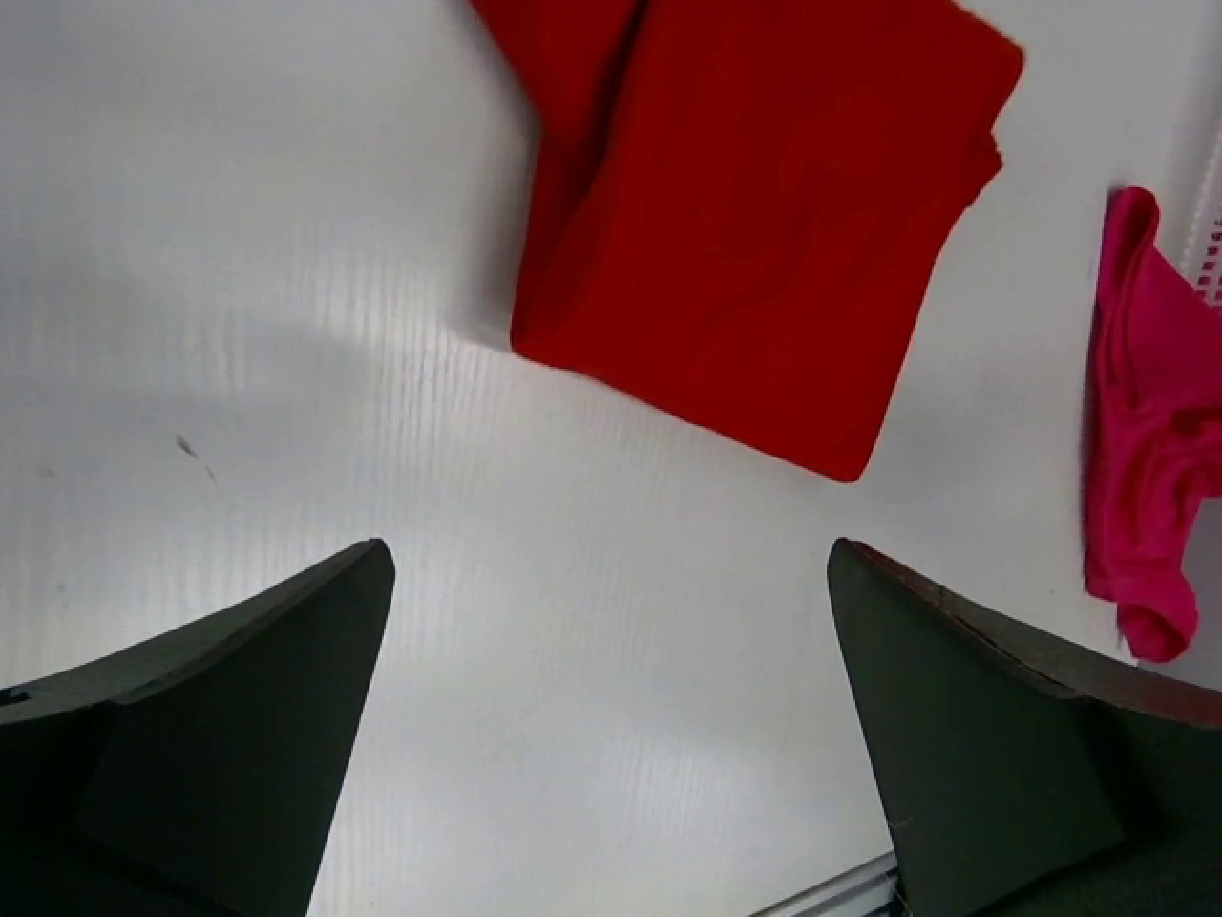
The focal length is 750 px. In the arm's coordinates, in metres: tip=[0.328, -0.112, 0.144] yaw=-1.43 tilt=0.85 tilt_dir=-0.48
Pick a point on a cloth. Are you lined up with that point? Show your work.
Cloth: pixel (757, 172)
Spot straight below the gripper: (400, 447)
Gap right in the image ≈ 0.124 m
Gap up in the image ≈ 0.093 m
Image right, in the arm's axes = (cos(yaw), sin(yaw)) = (cos(-1.43), sin(-1.43)) = (0.140, -0.990)
Image up, in the arm's axes = (-sin(yaw), cos(yaw)) = (0.990, 0.140)
Move = gap right · image right + gap up · image up = 0.124 · (0.140, -0.990) + 0.093 · (0.990, 0.140) = (0.109, -0.110) m
New position = tip + move = (0.328, -0.112) + (0.109, -0.110) = (0.437, -0.222) m
Length of the move = √(0.109² + (-0.110)²) = 0.155 m
Lined up (within 0.02 m)? 0.155 ≥ 0.02, so no
